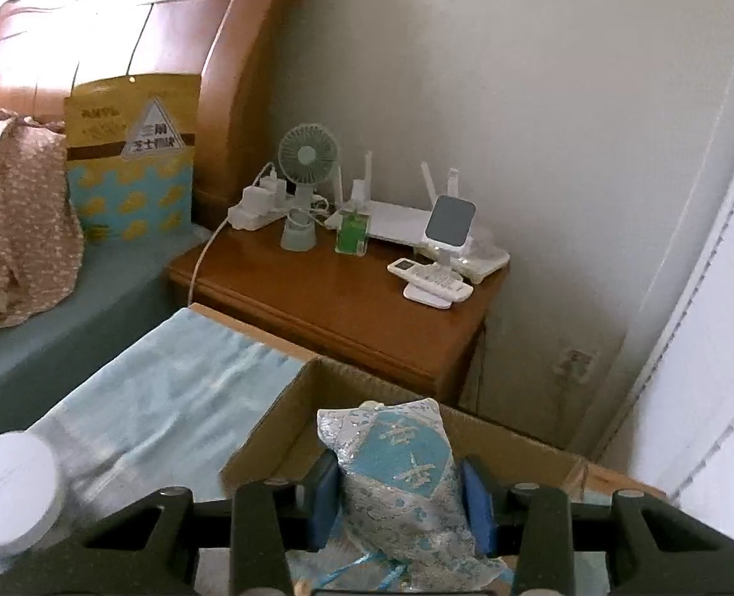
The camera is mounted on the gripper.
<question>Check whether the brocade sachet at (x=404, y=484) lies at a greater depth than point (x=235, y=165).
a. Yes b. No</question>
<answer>b</answer>
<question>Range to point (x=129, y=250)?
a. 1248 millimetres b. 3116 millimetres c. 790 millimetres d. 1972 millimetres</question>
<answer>c</answer>
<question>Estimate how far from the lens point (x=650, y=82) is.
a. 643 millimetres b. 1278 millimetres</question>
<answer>a</answer>
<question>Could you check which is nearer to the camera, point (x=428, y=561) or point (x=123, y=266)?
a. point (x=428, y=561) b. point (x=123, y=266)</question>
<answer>a</answer>
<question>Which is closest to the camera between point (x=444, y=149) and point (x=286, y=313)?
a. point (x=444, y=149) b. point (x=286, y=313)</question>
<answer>b</answer>
